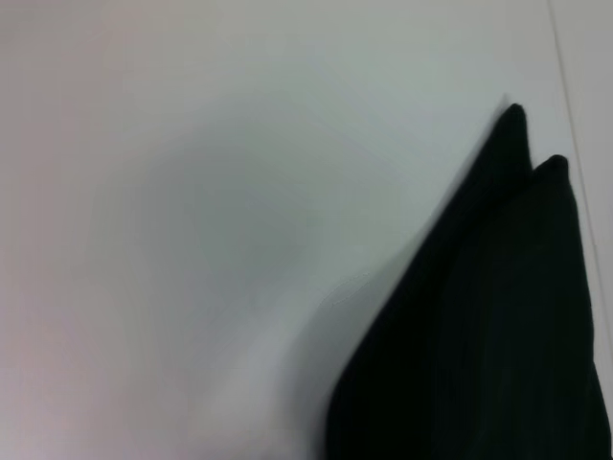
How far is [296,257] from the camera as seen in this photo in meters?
0.192

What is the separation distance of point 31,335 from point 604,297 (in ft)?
1.375

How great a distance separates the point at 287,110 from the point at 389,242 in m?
0.073

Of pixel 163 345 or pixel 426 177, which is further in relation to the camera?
pixel 426 177

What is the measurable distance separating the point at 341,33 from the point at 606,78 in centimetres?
28.7

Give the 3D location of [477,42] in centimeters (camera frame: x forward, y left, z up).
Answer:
(27.0, -8.1, 8.8)

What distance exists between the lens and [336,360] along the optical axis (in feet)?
0.701

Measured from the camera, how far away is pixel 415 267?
247 mm

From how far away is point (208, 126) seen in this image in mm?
166

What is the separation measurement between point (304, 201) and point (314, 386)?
2.58 inches

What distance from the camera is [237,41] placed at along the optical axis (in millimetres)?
171

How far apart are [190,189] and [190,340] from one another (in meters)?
0.043

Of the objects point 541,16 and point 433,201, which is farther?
point 541,16

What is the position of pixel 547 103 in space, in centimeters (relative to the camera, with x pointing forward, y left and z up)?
(33.4, -14.0, 7.3)

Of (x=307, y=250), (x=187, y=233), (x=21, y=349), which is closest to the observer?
(x=21, y=349)

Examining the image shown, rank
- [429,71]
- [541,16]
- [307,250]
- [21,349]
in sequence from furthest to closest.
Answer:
[541,16]
[429,71]
[307,250]
[21,349]

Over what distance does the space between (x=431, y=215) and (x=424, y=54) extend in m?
0.067

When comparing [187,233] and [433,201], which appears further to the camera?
[433,201]

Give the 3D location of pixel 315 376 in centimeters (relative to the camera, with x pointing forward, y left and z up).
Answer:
(20.5, -0.5, -5.0)

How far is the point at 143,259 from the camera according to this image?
0.503 feet

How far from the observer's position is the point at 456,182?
267mm

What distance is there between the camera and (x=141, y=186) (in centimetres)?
15.1

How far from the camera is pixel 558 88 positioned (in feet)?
1.130
